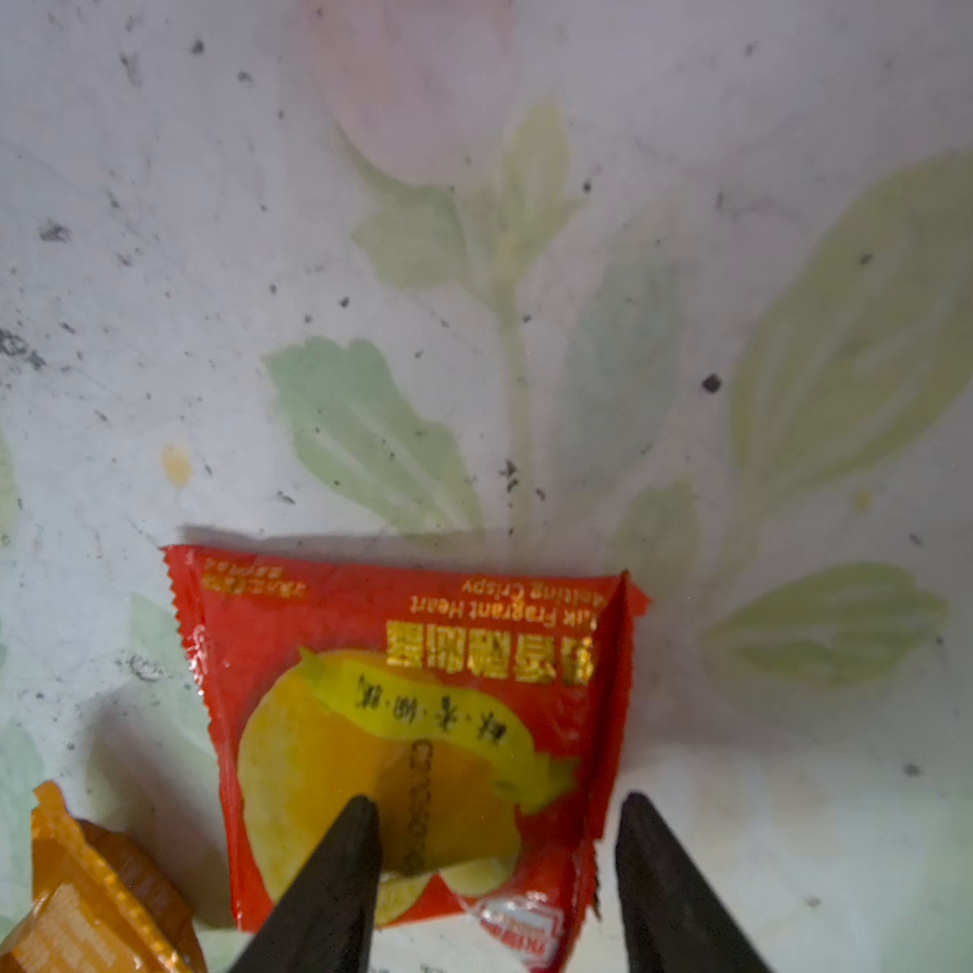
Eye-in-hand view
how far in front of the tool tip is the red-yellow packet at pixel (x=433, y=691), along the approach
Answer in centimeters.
1.2 cm
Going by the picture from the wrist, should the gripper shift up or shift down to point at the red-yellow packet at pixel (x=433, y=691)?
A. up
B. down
A
